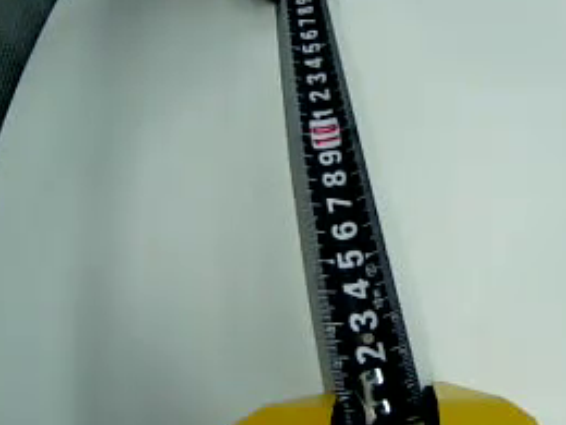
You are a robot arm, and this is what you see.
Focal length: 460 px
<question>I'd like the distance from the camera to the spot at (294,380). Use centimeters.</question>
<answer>Looks like 13.9 cm.</answer>
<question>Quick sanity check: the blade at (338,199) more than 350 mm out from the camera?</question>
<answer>No</answer>
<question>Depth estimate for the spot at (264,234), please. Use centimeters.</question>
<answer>16.6 cm or so.</answer>
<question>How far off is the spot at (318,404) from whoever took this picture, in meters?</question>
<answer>Roughly 0.098 m.</answer>
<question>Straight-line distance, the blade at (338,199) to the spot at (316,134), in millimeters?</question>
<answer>About 30 mm.</answer>
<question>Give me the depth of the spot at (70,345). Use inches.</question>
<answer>6.4 in or so.</answer>
